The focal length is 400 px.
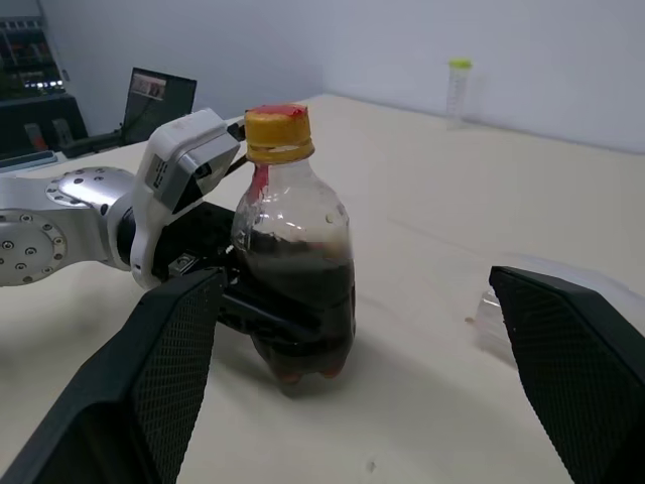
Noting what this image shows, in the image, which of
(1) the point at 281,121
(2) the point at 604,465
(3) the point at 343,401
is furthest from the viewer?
(3) the point at 343,401

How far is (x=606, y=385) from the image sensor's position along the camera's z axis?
62mm

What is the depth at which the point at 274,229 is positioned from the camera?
0.187 m

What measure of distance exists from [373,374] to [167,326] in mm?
217

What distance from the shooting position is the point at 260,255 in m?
0.194

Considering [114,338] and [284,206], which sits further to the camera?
[284,206]

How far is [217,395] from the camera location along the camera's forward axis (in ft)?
0.831

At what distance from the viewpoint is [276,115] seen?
0.550 ft

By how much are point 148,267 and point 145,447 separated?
0.181 m

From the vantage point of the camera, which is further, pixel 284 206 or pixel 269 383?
pixel 269 383

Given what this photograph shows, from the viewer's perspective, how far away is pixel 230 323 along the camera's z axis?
22.0cm

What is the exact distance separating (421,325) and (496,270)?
21.0cm

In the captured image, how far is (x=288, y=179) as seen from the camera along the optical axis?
184 millimetres

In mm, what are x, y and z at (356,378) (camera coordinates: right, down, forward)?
(29, 91, 259)

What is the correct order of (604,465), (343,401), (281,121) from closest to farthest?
(604,465), (281,121), (343,401)

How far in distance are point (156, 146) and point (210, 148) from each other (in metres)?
0.024

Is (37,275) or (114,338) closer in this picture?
(114,338)

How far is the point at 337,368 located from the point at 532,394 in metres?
0.165

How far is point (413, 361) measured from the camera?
0.883 feet

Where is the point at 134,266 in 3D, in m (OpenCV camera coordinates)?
(-0.102, 0.016, 0.229)

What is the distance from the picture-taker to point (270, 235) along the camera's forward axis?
0.188 metres

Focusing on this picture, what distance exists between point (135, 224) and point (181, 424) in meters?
0.173

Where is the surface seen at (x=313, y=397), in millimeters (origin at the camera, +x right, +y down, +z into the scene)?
(1, 99, 248)
